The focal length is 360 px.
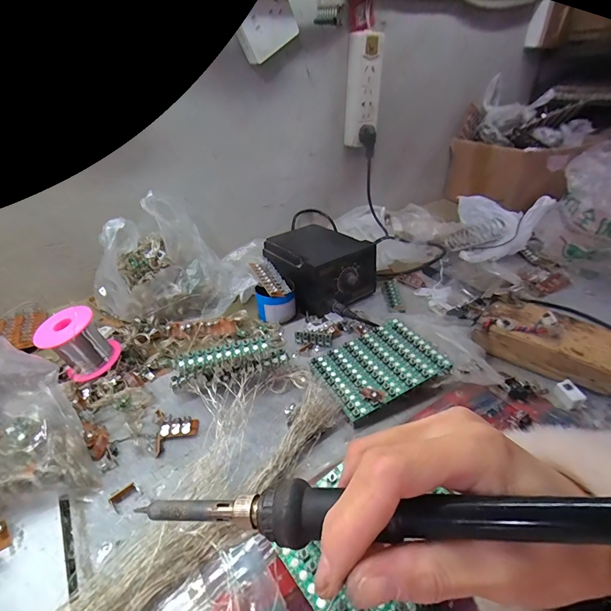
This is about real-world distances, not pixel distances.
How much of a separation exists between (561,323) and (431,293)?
0.531 ft

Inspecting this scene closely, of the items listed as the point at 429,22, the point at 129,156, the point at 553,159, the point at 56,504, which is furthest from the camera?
the point at 553,159

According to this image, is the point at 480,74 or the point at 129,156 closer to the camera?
the point at 129,156

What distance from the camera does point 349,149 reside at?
664mm

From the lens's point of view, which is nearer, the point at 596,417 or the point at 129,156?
the point at 596,417

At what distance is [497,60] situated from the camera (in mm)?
674

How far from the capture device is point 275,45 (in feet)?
1.60

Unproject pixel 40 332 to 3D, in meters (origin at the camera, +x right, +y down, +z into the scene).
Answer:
(-0.287, 0.029, 0.389)

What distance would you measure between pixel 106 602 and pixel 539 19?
0.98m

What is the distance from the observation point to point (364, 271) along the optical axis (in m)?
0.51

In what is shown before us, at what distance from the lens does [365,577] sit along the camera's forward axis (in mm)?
111

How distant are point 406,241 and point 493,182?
0.22 m

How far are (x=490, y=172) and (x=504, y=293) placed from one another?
38.1 centimetres

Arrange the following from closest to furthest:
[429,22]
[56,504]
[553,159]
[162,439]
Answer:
[56,504], [162,439], [429,22], [553,159]

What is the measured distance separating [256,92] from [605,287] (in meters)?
0.63

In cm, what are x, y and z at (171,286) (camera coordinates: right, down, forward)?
(-18.2, -2.6, 48.8)

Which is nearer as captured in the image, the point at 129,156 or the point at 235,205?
the point at 129,156

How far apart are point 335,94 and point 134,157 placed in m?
0.34

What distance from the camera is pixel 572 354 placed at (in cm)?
38.9

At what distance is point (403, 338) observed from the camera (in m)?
0.43

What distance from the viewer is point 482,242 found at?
0.64 m

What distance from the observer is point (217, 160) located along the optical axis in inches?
22.52

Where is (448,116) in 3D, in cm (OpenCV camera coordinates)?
(29.0, -38.5, 73.0)
